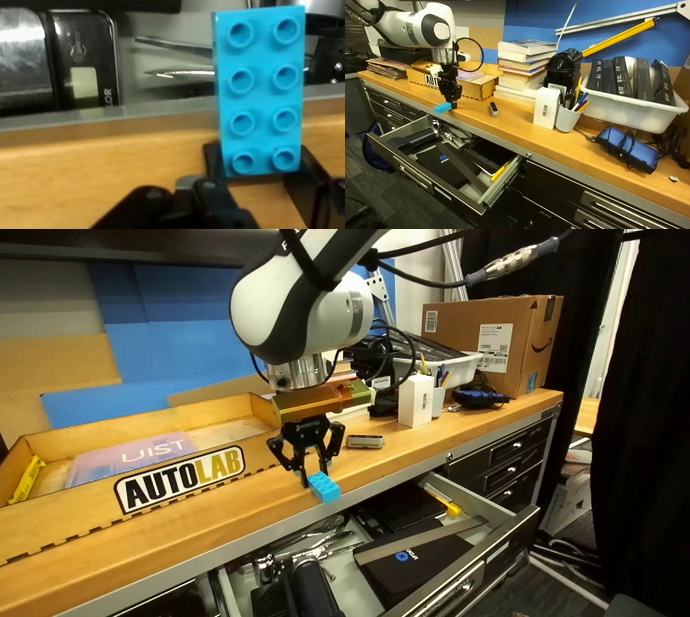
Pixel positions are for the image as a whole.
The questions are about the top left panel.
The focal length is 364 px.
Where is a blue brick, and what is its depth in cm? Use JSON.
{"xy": [263, 92], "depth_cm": 14.3}
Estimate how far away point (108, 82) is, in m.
0.301
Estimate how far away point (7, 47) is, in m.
0.287
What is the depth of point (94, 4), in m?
0.274
